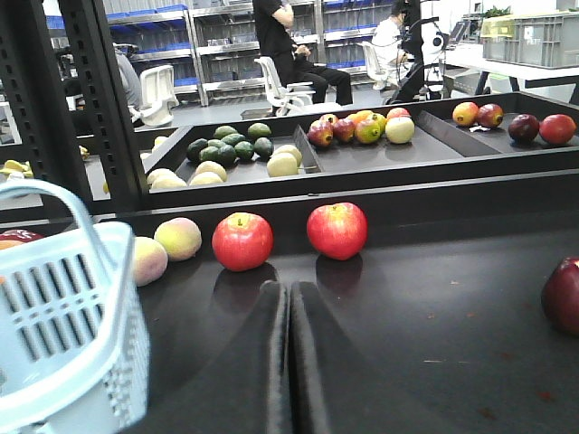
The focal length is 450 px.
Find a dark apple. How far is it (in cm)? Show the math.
Location: (338, 225)
Edge pixels: (307, 231), (366, 231)
Size in pixels = 366 - 307 = 59 px
Real size ≈ 9.4 cm
Distance = focal length * real size / size in pixels = 450 * 9.4 / 59 = 71.7 cm
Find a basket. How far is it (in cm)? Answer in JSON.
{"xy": [75, 338], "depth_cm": 51.7}
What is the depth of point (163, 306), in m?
0.655
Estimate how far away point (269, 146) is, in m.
1.315
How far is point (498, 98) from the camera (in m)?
1.514
